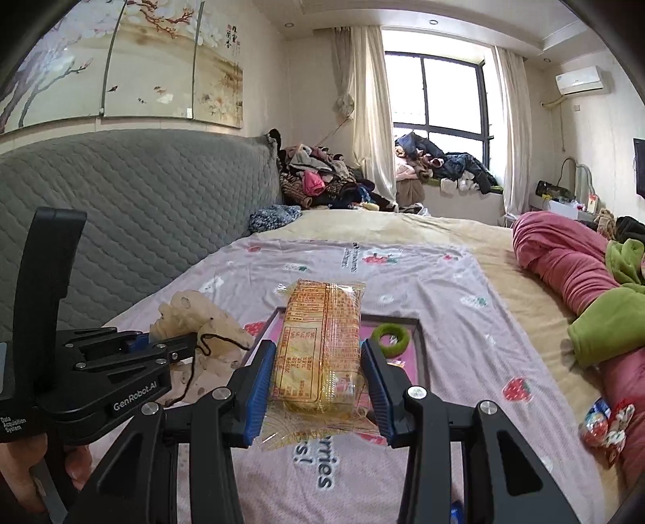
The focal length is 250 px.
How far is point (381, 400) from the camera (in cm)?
7.5
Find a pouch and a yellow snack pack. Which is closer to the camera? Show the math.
Pouch: pixel (193, 318), depth ~ 17.1 cm
Yellow snack pack: pixel (318, 343), depth ~ 11.0 cm
Depths: 11.0 < 17.1
Answer: yellow snack pack
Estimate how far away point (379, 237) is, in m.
1.093
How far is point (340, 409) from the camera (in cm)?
9.0
